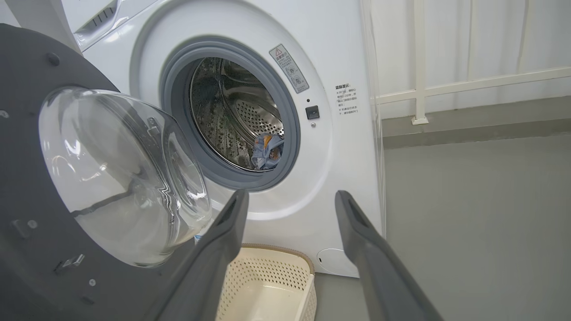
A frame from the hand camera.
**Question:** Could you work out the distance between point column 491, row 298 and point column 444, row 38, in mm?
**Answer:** 886

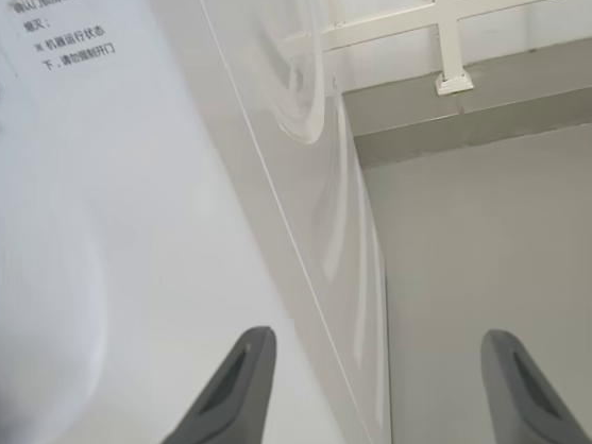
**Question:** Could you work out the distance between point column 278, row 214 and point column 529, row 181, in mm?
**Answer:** 653

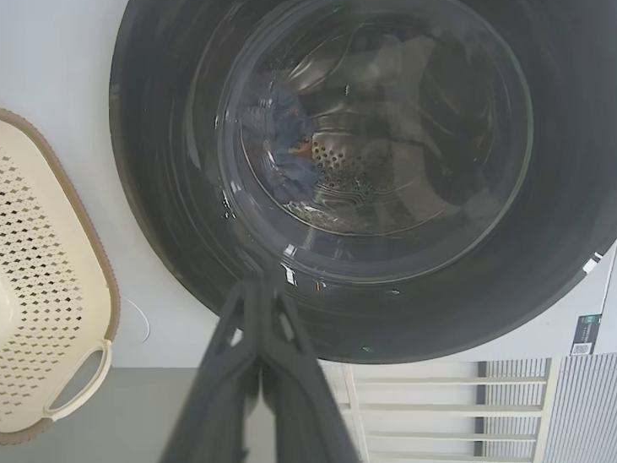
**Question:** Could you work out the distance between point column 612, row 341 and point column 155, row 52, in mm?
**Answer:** 571

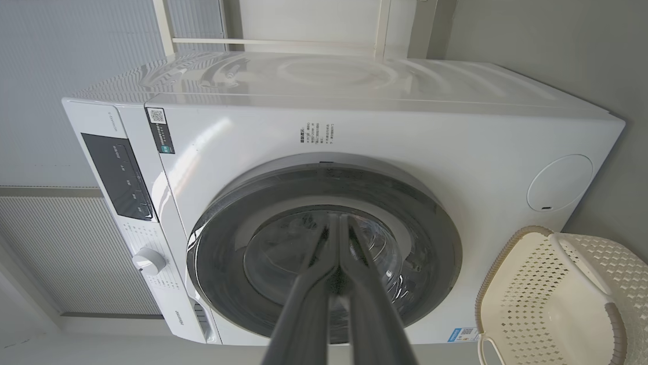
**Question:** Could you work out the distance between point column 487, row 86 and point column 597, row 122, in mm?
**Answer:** 173

